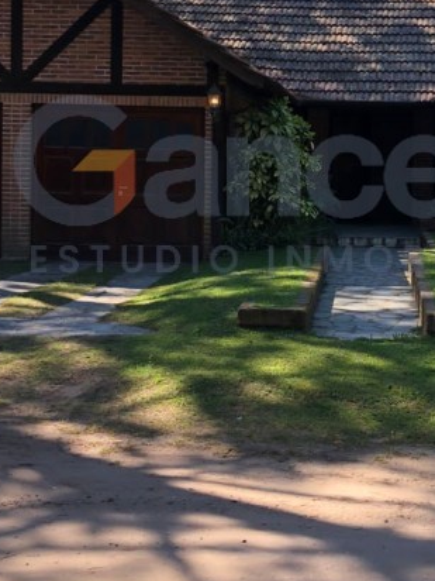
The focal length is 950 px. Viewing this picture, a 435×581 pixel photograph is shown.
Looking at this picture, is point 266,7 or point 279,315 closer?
point 279,315

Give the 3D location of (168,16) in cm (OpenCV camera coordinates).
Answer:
(-72, -397, 1366)

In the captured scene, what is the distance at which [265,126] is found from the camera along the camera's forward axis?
14714mm

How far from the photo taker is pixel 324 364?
24.9 feet

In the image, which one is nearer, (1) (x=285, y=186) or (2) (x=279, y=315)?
(2) (x=279, y=315)

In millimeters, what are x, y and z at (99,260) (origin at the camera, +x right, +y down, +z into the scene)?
(-1779, -484, 14849)

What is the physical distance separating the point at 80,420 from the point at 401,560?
119 inches

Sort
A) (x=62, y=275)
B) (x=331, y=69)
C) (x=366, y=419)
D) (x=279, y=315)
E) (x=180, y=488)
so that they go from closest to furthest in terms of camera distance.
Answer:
(x=180, y=488) → (x=366, y=419) → (x=279, y=315) → (x=62, y=275) → (x=331, y=69)

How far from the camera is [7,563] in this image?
4441 mm

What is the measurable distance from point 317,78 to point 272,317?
858cm

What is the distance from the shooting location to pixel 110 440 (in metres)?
6.33

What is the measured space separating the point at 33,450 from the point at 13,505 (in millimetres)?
972

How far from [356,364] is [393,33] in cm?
1129

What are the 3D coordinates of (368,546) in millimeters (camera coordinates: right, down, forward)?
(698, 1164, 4484)

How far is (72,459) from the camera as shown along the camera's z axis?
5.96 metres

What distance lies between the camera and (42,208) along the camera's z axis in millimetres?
15071

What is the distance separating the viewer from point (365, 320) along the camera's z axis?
9270 millimetres

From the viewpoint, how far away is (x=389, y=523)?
4.76 metres

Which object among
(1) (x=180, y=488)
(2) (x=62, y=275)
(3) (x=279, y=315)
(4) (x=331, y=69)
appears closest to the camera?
(1) (x=180, y=488)

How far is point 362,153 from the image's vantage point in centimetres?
1902

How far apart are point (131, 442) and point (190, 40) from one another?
28.7 feet

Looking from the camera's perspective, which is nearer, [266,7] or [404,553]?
[404,553]

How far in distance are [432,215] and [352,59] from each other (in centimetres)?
314
